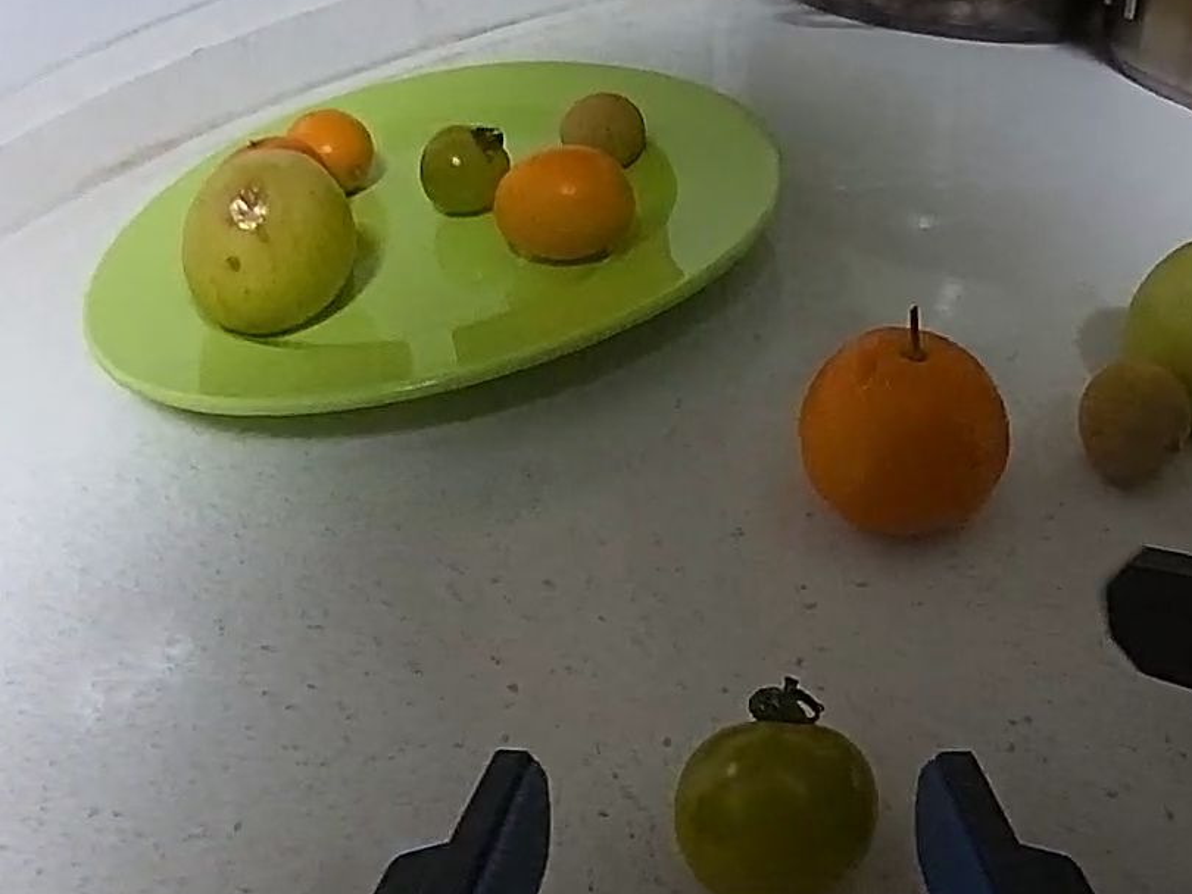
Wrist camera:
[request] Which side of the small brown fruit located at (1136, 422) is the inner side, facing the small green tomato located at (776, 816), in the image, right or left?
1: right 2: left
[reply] 2
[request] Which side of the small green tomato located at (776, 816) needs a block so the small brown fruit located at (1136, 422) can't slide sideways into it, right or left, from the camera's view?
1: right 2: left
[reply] 1
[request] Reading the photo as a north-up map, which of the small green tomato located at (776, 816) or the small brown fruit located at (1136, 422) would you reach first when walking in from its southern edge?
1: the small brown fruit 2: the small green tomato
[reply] 2
